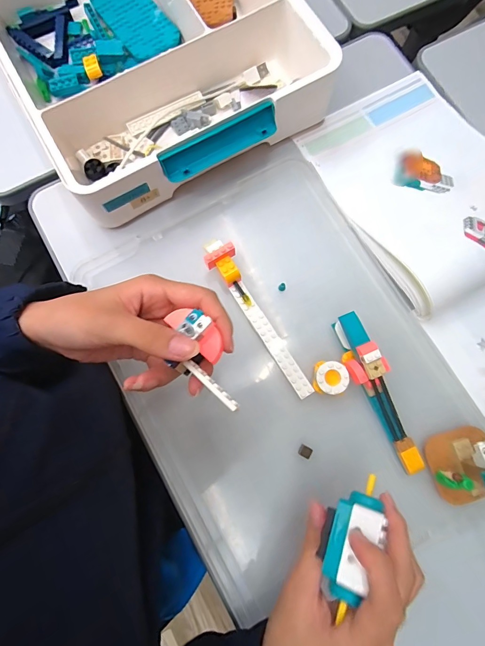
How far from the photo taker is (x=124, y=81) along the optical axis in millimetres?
360

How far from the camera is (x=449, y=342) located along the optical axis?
0.367 m

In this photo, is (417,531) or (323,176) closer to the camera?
(417,531)

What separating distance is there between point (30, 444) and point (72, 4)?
0.533 metres

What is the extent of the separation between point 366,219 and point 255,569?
0.365m

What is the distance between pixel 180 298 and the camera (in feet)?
0.814

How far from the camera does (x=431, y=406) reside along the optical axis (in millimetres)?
351

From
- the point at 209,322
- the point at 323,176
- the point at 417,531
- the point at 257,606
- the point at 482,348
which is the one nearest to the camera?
the point at 209,322

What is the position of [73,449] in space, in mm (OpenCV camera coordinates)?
(-115, 86, 241)

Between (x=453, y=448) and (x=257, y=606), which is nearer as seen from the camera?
(x=257, y=606)

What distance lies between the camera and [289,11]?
15.03 inches

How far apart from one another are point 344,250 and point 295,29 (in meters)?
0.258

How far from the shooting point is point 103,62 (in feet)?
1.378

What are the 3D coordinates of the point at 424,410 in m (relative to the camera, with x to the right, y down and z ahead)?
(0.180, 0.086, 0.351)

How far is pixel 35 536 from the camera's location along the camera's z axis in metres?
0.195

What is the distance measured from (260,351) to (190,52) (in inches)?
12.64

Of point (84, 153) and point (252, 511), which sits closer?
point (252, 511)

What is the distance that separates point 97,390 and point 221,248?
0.172 m

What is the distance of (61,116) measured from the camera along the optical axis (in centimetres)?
35.6

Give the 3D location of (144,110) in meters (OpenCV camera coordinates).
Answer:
(-0.110, -0.241, 0.401)

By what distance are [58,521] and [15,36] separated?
539mm

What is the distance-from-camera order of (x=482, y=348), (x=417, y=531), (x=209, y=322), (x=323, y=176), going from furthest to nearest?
(x=323, y=176), (x=482, y=348), (x=417, y=531), (x=209, y=322)

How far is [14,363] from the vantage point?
273mm
